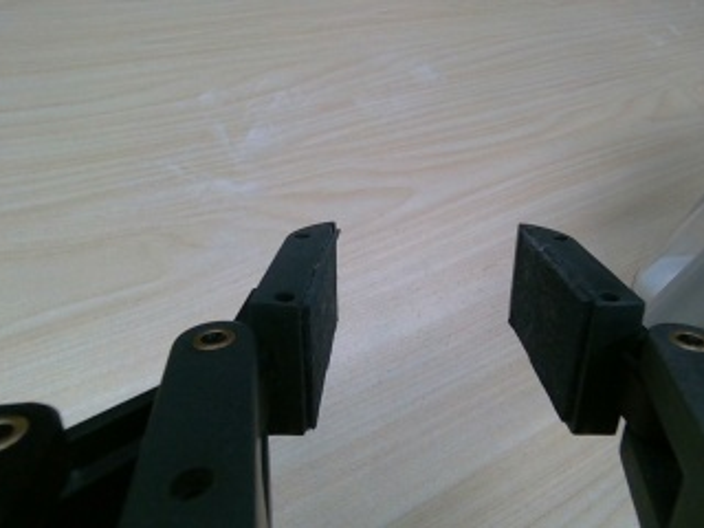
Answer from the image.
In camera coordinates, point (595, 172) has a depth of 10.9 in.
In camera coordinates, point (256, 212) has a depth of 9.2 in.
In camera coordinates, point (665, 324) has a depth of 2.9 in.
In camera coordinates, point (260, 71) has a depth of 12.2 in.
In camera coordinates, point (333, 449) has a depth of 6.5 in.
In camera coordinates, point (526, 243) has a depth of 4.2 in.
